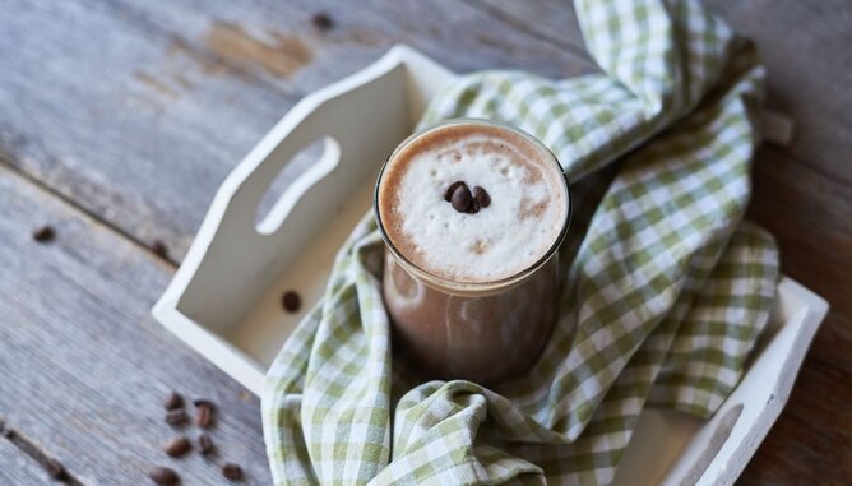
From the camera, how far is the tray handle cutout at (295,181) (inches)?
29.7
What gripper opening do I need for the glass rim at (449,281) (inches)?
3.1
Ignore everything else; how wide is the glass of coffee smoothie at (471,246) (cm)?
7.2
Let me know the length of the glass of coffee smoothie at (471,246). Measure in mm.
110
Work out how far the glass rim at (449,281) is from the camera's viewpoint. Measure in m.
0.591
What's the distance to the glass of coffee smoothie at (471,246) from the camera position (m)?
0.602
